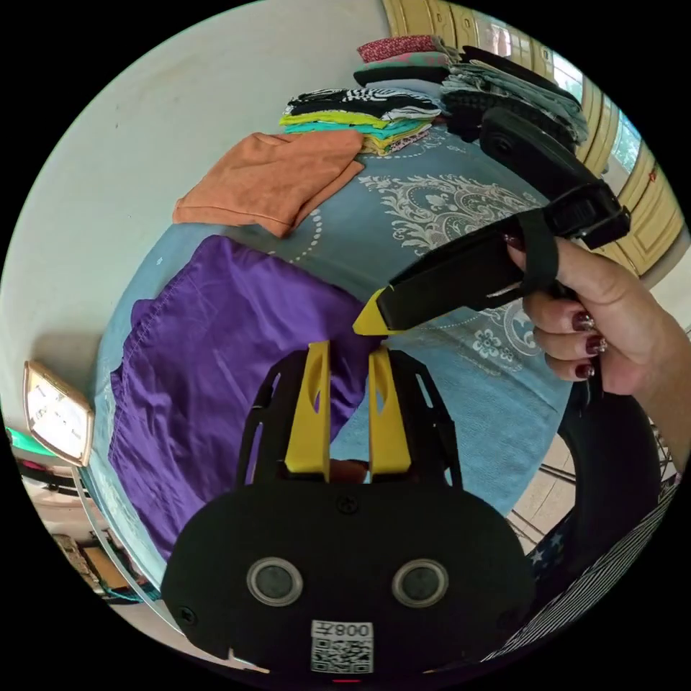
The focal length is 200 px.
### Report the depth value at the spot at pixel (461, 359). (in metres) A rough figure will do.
approx. 0.23 m

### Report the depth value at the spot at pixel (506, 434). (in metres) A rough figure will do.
approx. 0.19 m

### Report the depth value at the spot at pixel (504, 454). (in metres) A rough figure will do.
approx. 0.18 m

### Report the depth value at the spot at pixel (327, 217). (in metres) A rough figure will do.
approx. 0.33 m

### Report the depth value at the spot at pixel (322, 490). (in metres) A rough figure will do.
approx. 0.05 m

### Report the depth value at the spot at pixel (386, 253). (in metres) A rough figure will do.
approx. 0.29 m

